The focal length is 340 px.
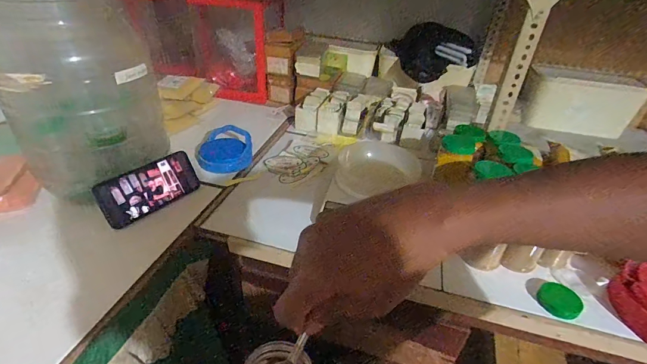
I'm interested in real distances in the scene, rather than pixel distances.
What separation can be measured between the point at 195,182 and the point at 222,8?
21.04 inches

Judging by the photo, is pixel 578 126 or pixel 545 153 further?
pixel 578 126

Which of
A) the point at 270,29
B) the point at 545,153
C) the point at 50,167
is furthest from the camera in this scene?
the point at 270,29

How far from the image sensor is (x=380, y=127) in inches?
33.56

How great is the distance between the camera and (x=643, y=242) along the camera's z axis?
0.364m

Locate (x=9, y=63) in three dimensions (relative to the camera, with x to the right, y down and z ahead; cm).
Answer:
(-42.9, -16.2, 45.9)

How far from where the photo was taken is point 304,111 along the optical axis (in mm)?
876

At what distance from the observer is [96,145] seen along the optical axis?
1.750 ft

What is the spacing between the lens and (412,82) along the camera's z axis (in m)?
1.010

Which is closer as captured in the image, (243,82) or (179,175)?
(179,175)

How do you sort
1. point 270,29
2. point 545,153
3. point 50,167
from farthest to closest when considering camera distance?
1. point 270,29
2. point 545,153
3. point 50,167

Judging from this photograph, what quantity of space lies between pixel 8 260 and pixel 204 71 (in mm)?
697

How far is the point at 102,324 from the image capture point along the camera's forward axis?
0.418m

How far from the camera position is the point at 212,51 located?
97.3 cm

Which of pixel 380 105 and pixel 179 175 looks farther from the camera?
pixel 380 105

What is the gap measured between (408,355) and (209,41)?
0.930m

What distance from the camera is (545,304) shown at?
18.86 inches

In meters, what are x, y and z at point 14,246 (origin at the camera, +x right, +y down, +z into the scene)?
(-0.456, 0.095, 0.494)

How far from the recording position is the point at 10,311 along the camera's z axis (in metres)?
0.416

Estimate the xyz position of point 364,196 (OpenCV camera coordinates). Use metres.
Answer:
(0.075, 0.026, 0.607)

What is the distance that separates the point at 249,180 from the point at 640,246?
0.595 m

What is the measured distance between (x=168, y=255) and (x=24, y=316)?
0.173 m

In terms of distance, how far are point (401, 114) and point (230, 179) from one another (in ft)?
1.514
